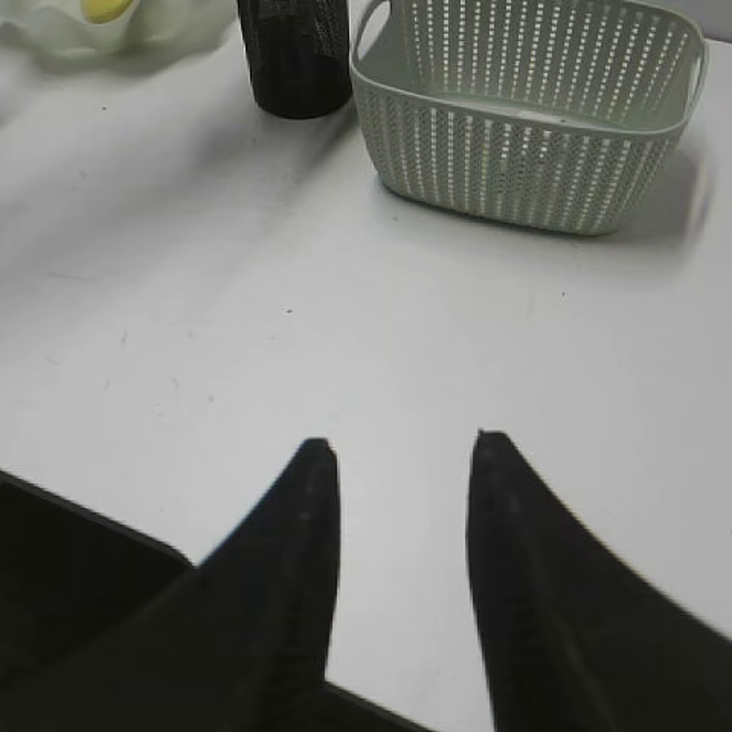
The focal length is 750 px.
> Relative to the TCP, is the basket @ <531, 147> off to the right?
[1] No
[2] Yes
[2]
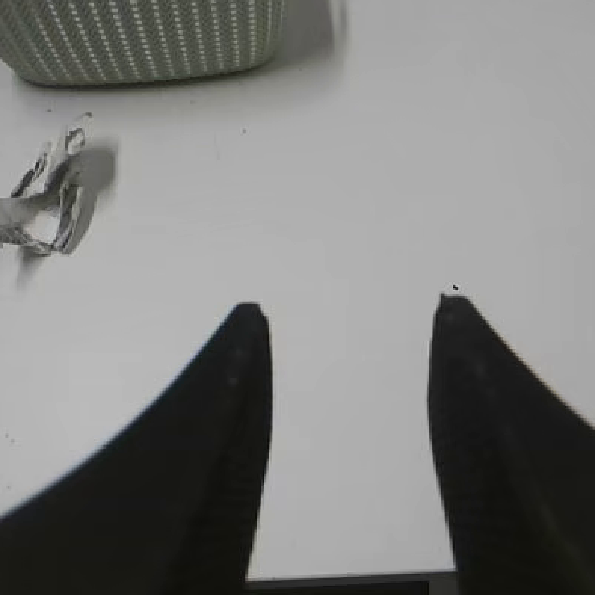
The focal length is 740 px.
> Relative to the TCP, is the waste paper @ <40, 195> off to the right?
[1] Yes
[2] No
[2]
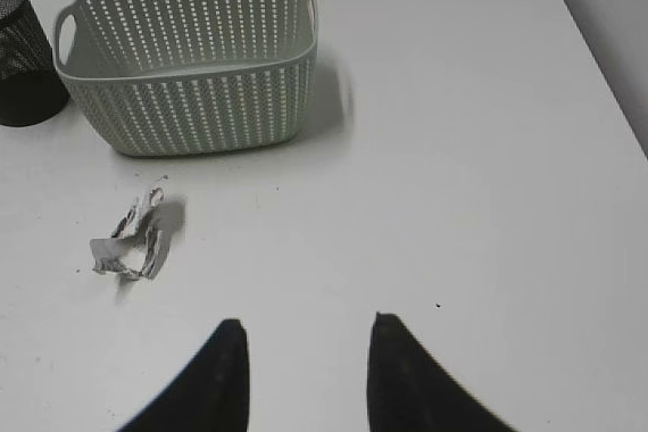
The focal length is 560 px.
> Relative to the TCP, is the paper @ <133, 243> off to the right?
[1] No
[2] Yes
[1]
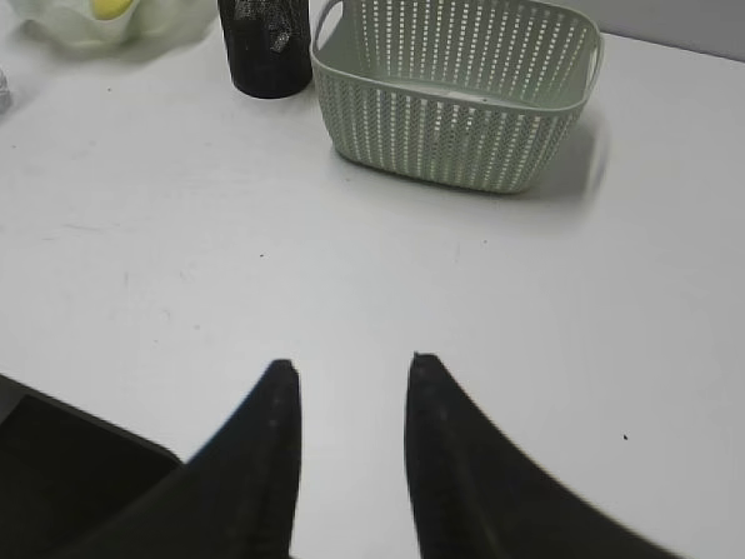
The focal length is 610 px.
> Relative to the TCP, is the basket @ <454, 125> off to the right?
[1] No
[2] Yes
[2]
